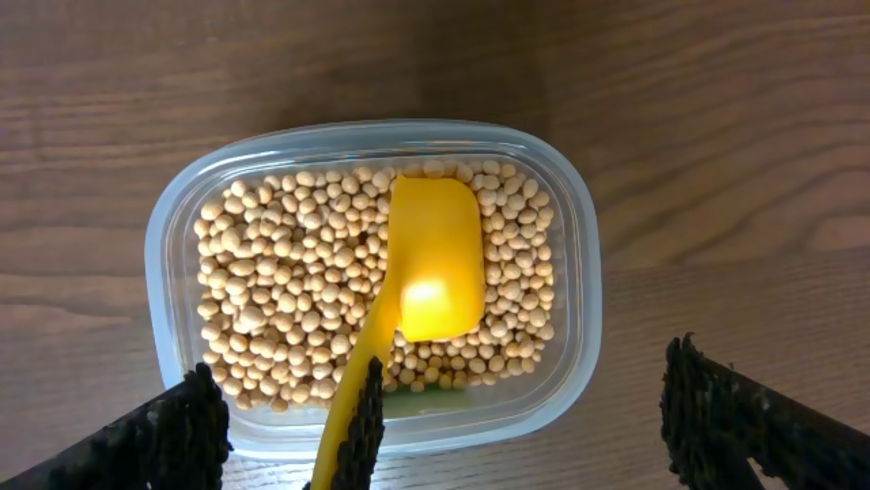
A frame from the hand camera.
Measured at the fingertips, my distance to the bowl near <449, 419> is 7.8 cm.
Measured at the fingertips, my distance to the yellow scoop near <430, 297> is 5.8 cm.
